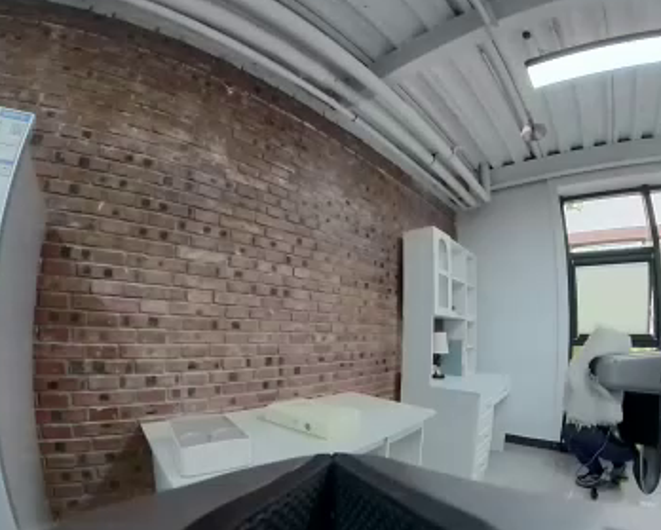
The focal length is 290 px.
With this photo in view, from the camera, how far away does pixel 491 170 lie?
3188 millimetres

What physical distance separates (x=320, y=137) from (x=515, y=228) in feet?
7.978

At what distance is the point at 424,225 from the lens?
2.760m

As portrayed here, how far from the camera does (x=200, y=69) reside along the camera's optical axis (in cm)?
131.7

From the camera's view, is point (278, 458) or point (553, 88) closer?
point (278, 458)

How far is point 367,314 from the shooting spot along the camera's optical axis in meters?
1.955

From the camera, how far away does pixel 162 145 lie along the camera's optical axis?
1146 mm

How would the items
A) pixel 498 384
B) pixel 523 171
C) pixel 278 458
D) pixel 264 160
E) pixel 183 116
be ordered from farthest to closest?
1. pixel 523 171
2. pixel 498 384
3. pixel 264 160
4. pixel 183 116
5. pixel 278 458

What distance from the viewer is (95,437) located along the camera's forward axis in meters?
0.761

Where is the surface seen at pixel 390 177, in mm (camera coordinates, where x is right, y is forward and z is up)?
(503, 2425, 753)

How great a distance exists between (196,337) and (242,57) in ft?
4.967

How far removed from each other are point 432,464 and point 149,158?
2.475m

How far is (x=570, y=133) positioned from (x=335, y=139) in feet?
7.992

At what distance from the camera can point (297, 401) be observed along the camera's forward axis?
1190 millimetres

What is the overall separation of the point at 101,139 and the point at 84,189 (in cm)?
22.4

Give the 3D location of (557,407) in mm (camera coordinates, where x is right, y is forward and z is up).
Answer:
(2291, 2175, -1335)

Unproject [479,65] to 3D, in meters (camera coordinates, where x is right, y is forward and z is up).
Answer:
(1.073, 1.835, 1.518)

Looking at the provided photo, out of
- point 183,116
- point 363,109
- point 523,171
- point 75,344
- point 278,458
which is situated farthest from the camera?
point 523,171

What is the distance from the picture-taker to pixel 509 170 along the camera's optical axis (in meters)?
3.042

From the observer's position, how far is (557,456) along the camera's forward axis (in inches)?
75.07

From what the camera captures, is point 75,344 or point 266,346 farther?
point 266,346

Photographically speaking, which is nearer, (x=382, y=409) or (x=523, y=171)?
(x=382, y=409)

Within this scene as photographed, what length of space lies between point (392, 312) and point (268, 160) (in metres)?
1.385
